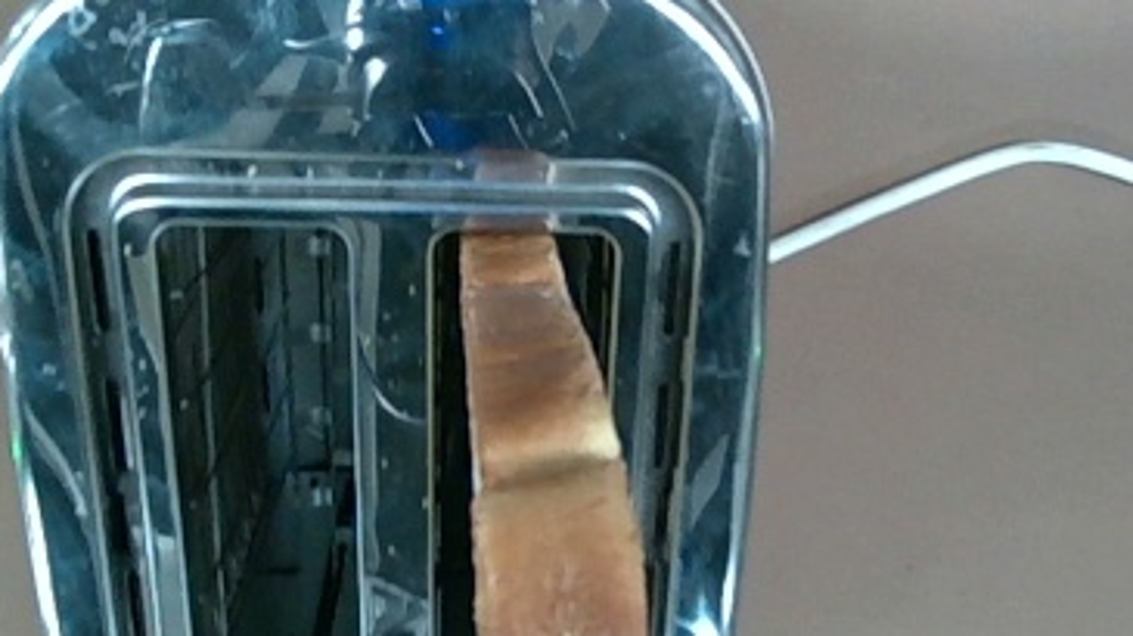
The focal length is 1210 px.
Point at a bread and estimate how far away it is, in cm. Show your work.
Location: (554, 488)
Endpoints: (472, 500), (627, 492)
Size in pixels = √((627 - 472)² + (500 - 492)²) = 155 px
Physical size ≈ 1.8 cm
Distance from the camera = focal length · physical size / size in pixels = 1210 · 1.8 / 155 = 14.1 cm
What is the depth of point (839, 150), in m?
0.426
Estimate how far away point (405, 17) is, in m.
0.215
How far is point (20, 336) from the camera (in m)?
0.230
